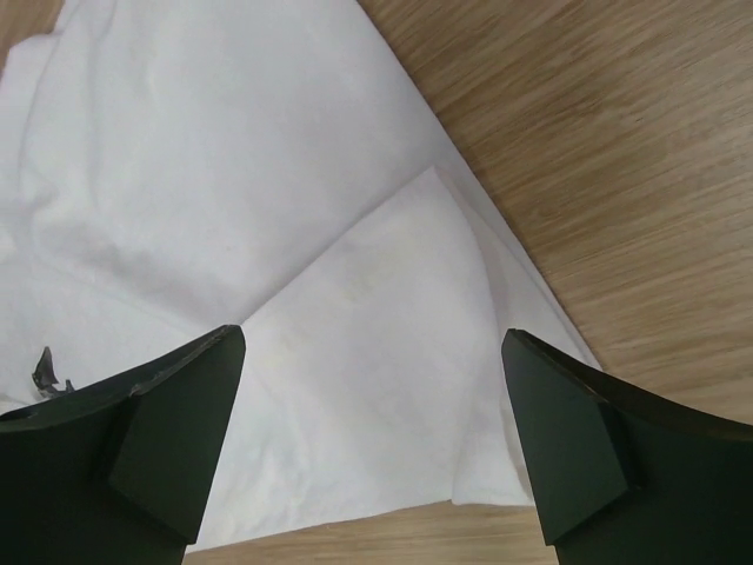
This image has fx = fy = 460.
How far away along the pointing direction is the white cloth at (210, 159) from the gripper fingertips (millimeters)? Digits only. 111
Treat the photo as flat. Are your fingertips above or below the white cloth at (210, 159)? below
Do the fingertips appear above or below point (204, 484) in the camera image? above
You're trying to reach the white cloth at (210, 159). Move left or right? left
